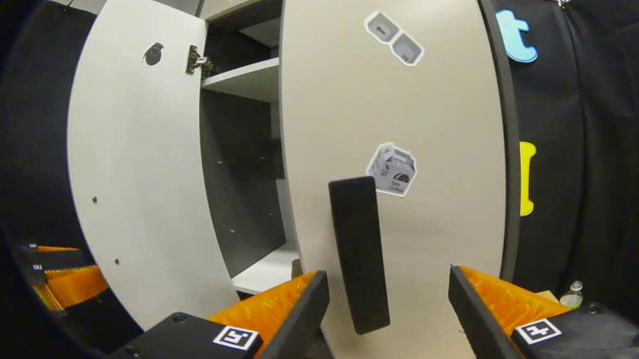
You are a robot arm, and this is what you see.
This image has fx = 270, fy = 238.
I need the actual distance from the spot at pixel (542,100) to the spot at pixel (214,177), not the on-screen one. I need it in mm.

~1148 mm.

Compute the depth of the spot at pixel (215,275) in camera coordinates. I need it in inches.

~17.5 in.

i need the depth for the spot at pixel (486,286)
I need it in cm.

~10.1 cm.

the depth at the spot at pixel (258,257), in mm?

~615 mm.

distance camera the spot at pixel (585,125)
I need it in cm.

~62.4 cm.

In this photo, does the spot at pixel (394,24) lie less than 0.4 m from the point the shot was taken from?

Yes.

